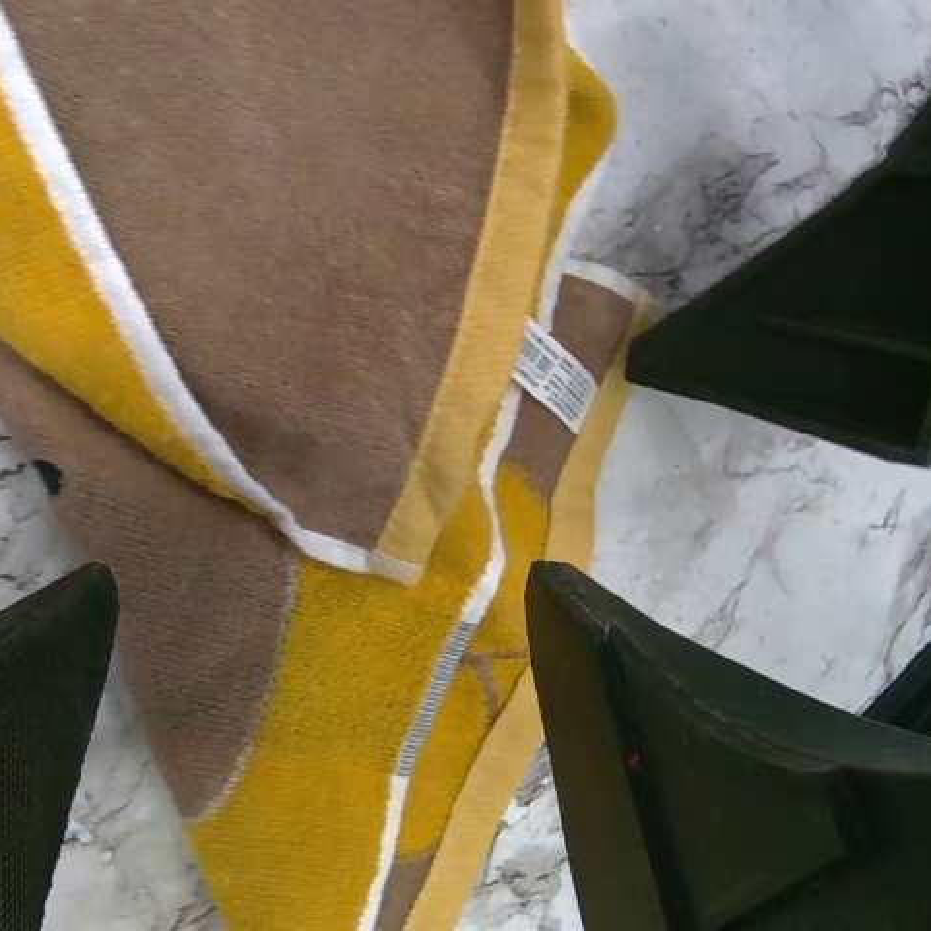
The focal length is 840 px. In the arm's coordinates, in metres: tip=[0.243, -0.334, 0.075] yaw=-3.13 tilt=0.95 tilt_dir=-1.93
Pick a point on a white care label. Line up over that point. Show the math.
White care label: at (549, 373)
Where the gripper would land: (228, 553)
Gap right in the picture: about 0.092 m
Gap up in the picture: about 0.046 m
Picture right, in the arm's axes = (cos(yaw), sin(yaw)) = (cos(-3.13), sin(-3.13)) = (-1.000, -0.012)
Picture up, in the arm's axes = (-sin(yaw), cos(yaw)) = (0.012, -1.000)
Move = gap right * picture right + gap up * picture up = 0.092 * (-1.000, -0.012) + 0.046 * (0.012, -1.000) = (-0.091, -0.047) m
New position = tip + move = (0.243, -0.334) + (-0.091, -0.047) = (0.152, -0.381) m
Distance to move = sqrt((-0.091)^2 + (-0.047)^2) = 0.102 m
Lined up already (within 0.02 m)? 0.102 >= 0.02, so no
